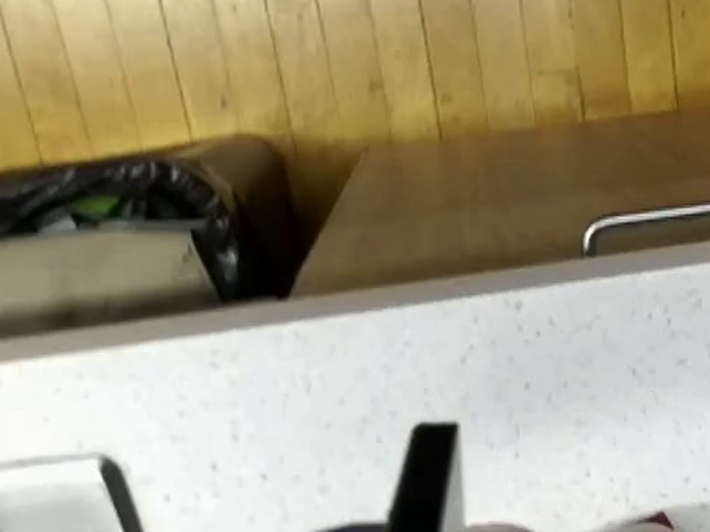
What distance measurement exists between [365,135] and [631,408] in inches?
35.84

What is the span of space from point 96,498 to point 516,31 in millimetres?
934

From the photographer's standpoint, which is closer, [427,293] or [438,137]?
[427,293]

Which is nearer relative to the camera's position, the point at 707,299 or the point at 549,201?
the point at 707,299

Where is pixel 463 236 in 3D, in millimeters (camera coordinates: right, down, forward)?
(79, -22, 732)

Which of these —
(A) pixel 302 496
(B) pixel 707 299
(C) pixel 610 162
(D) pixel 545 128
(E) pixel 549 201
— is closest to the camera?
(B) pixel 707 299

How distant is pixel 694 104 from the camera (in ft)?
4.02

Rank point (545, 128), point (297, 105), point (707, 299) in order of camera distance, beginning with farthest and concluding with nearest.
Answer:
point (297, 105) → point (545, 128) → point (707, 299)

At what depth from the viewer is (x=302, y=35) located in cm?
126.1

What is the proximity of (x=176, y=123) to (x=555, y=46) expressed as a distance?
469 millimetres

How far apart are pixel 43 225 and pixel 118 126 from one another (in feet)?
1.44

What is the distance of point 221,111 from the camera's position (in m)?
1.29

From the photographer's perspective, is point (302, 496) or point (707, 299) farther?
point (302, 496)

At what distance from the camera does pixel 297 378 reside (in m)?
0.41

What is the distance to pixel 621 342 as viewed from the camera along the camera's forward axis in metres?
0.40

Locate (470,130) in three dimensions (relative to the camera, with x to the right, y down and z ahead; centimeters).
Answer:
(14.5, -16.8, 126.7)

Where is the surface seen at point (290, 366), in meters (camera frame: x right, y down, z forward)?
(-0.025, 0.040, 0.412)

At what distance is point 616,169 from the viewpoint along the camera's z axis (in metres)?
0.88

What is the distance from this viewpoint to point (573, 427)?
1.336 ft

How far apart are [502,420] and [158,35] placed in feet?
3.20

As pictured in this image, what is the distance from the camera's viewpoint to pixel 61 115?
1318 millimetres

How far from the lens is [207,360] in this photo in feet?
1.37

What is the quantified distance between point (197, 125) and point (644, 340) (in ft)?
3.20
